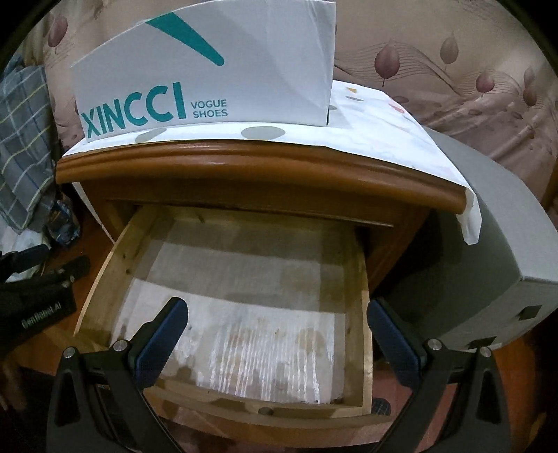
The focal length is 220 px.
[request] Say which is more distant from the camera: the spot at column 377, row 182 or the spot at column 172, row 376.
A) the spot at column 172, row 376
B) the spot at column 377, row 182
[reply] A
[request] Say which is more distant from the camera: the spot at column 407, row 132 or the spot at column 256, row 374.
A) the spot at column 407, row 132
B) the spot at column 256, row 374
[reply] B
[request] Say which is more distant from the camera: the spot at column 135, row 246 or the spot at column 355, row 146.
A) the spot at column 135, row 246
B) the spot at column 355, row 146
[reply] A
[request] Estimate how far the spot at column 172, row 376 lies from the spot at column 377, row 182 in the physical scene.
A) 427 millimetres
B) 304 millimetres
[reply] B
[request] Guess how far the spot at column 183, row 98 is from the lens.
A) 63 millimetres
B) 140 millimetres
C) 94 millimetres
[reply] B
